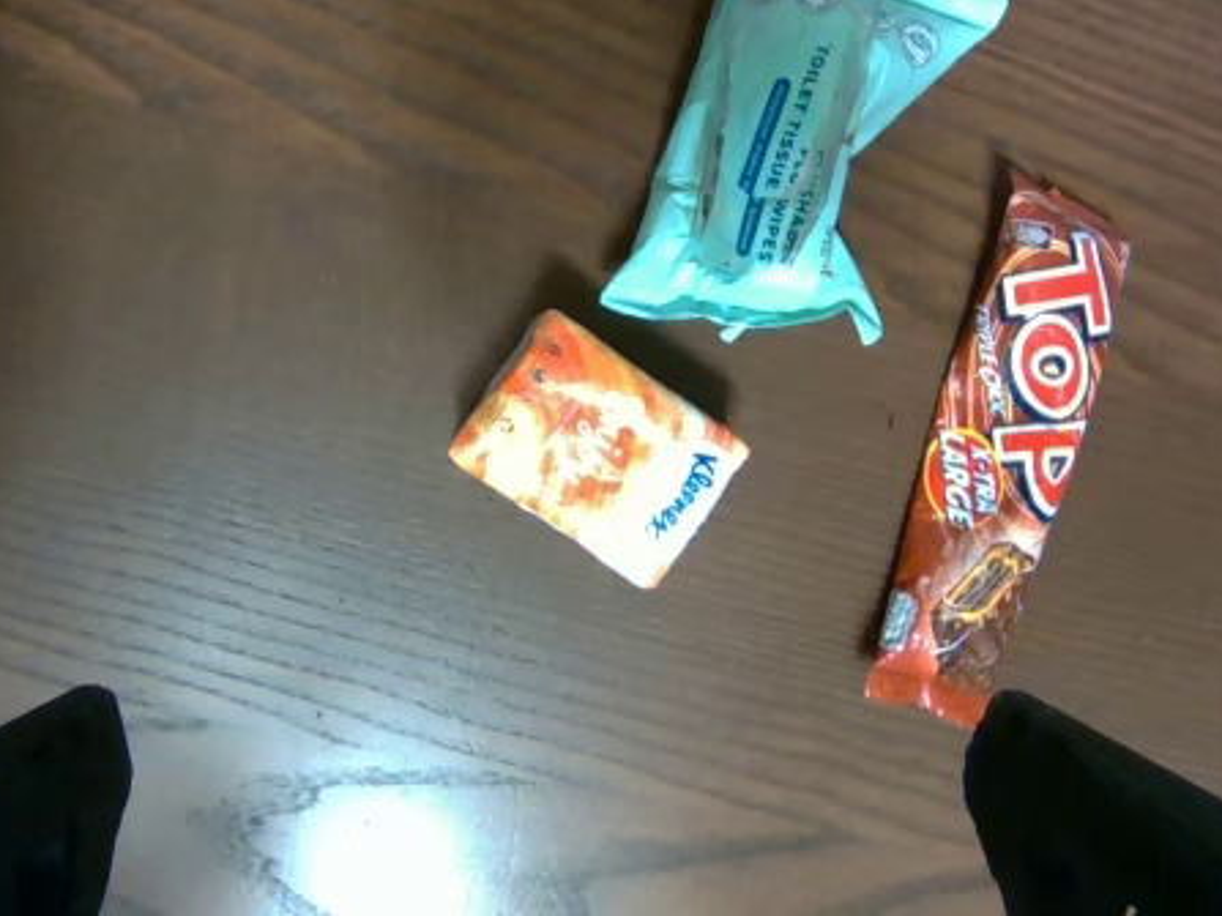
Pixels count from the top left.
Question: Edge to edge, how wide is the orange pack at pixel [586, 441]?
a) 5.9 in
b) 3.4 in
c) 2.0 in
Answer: c) 2.0 in

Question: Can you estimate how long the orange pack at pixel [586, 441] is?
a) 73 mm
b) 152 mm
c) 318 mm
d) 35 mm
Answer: a) 73 mm

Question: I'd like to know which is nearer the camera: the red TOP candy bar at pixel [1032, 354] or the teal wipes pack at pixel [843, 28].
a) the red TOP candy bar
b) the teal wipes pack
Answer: b) the teal wipes pack

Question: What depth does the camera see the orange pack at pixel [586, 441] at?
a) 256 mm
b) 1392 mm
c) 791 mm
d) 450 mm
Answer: a) 256 mm

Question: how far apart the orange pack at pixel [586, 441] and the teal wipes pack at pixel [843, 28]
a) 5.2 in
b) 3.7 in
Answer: a) 5.2 in

